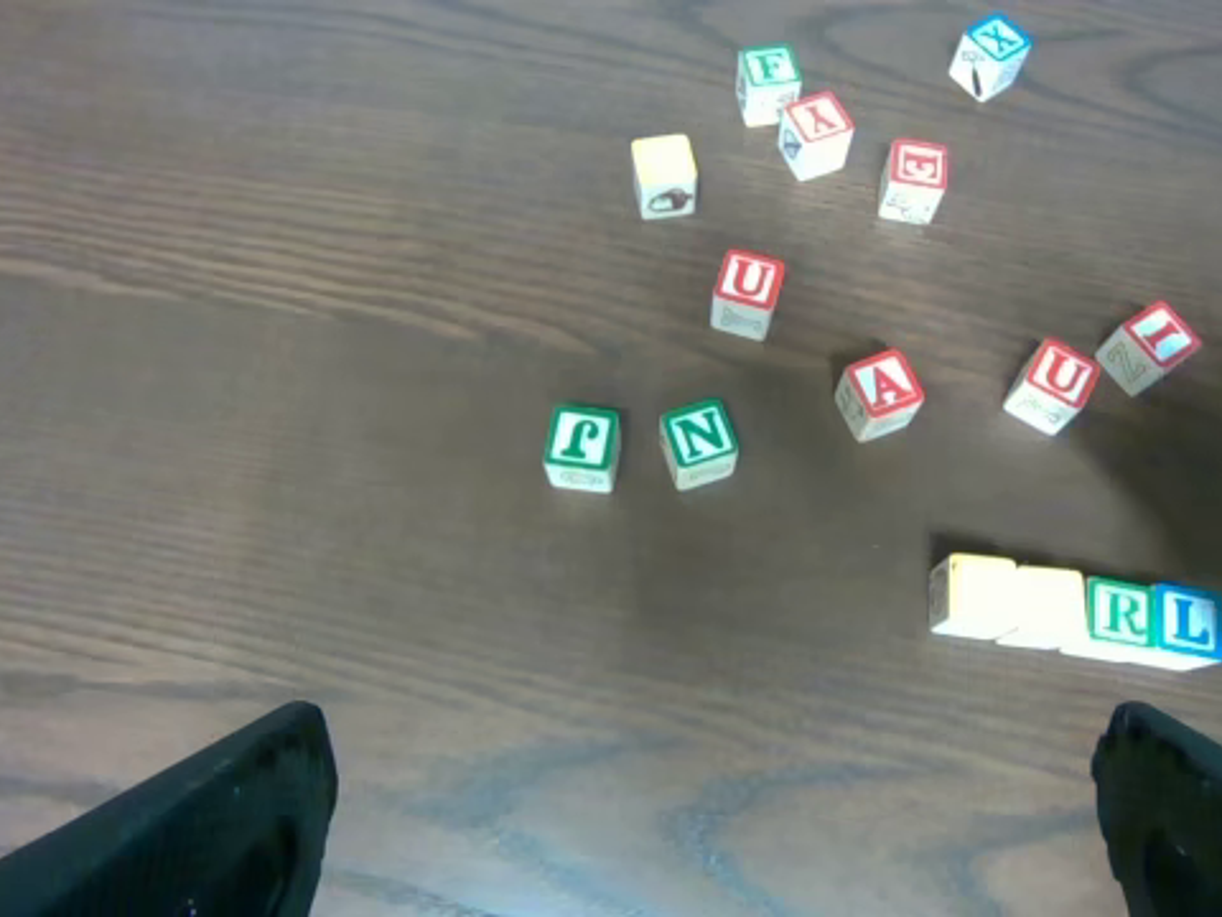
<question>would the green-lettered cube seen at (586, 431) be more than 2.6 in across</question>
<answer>No.</answer>
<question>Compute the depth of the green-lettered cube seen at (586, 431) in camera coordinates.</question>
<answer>~14.8 in.</answer>
